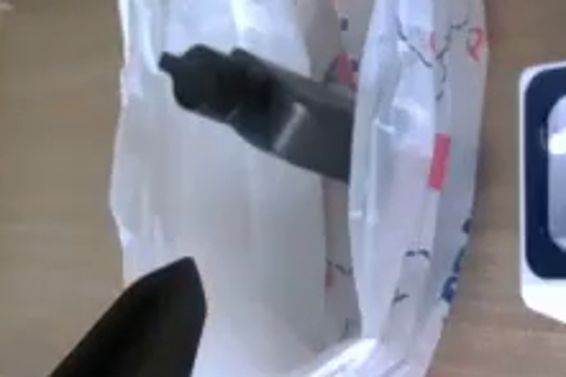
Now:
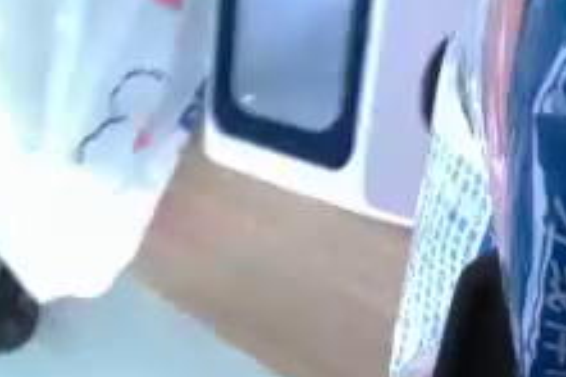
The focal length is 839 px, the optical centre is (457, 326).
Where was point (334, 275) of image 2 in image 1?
out of view
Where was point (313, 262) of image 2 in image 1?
out of view
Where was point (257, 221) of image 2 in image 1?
[541, 350]
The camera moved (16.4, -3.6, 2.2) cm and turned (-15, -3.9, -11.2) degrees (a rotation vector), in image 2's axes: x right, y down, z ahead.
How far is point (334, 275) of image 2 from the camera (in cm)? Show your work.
Match in image 1: out of view, so can't triangulate
Depth ≈ 34.2 cm
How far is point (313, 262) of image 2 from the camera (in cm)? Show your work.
Match in image 1: out of view, so can't triangulate
Depth ≈ 34.9 cm
